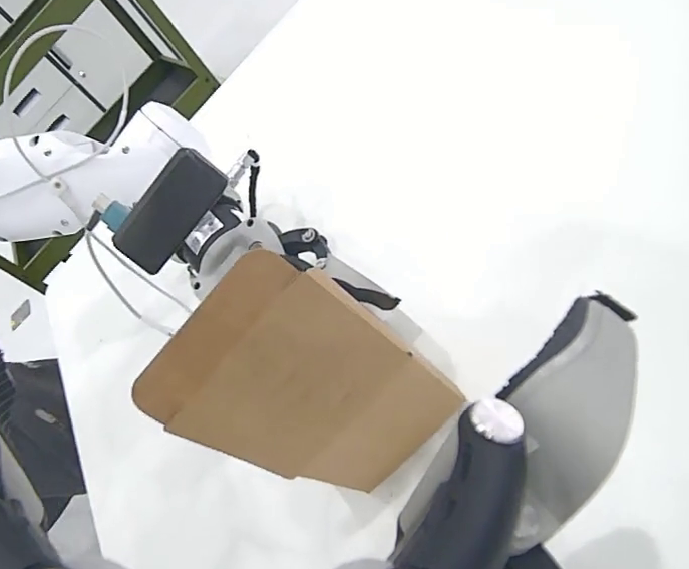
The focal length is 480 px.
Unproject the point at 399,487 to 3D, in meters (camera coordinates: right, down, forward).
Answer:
(0.029, 0.117, 0.285)

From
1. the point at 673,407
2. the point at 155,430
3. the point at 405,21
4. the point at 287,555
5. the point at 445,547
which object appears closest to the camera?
the point at 445,547

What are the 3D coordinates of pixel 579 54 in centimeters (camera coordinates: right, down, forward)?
(16.5, -16.3, 37.1)

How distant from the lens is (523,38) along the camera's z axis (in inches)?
15.91

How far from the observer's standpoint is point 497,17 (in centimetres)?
42.9

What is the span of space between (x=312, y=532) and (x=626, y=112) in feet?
1.079

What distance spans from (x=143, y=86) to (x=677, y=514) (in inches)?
56.71

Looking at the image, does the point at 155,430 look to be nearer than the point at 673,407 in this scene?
No

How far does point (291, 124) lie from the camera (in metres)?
0.505

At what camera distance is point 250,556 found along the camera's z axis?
304 mm

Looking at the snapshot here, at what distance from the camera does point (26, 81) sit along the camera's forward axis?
162.0 cm

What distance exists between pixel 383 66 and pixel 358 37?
0.239 feet

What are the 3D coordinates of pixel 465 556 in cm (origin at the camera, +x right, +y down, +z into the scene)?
(1.6, 3.8, 6.9)

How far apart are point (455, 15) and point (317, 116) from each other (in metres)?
0.154

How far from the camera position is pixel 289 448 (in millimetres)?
232

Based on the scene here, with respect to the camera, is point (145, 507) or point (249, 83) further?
point (249, 83)

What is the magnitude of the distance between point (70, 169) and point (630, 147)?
0.371 metres

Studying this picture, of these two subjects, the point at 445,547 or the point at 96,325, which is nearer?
the point at 445,547

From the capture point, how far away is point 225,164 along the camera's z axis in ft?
1.745

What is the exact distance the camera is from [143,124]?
0.328 metres

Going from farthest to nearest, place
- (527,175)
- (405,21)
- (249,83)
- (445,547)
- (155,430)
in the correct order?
(249,83)
(405,21)
(155,430)
(527,175)
(445,547)

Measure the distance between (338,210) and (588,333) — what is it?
33.7 cm

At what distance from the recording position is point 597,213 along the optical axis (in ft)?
1.023
